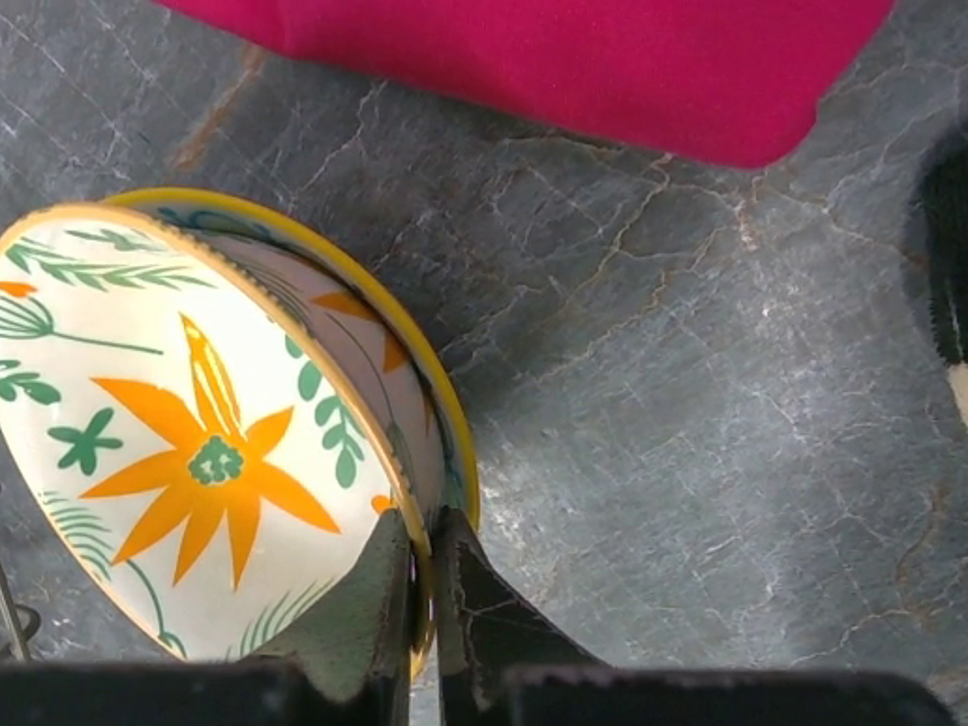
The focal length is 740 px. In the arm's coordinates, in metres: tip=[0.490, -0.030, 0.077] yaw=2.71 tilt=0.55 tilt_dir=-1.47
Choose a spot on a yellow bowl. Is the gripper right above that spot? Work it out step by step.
Yellow bowl: at (400, 359)
Spot straight below the gripper: (494, 423)
Error right in the picture ≈ -0.006 m
Error up in the picture ≈ 0.035 m
Picture right, in the arm's axes = (cos(yaw), sin(yaw)) = (cos(2.71), sin(2.71)) = (-0.908, 0.418)
Picture up, in the arm's axes = (-sin(yaw), cos(yaw)) = (-0.418, -0.908)
Move = error right × picture right + error up × picture up = -0.006 × (-0.908, 0.418) + 0.035 × (-0.418, -0.908) = (-0.009, -0.034) m
New position = tip + move = (0.490, -0.030) + (-0.009, -0.034) = (0.481, -0.064) m
Length of the move = √((-0.009)² + (-0.034)²) = 0.035 m
Lined up (within 0.02 m)? 0.035 ≥ 0.02, so no
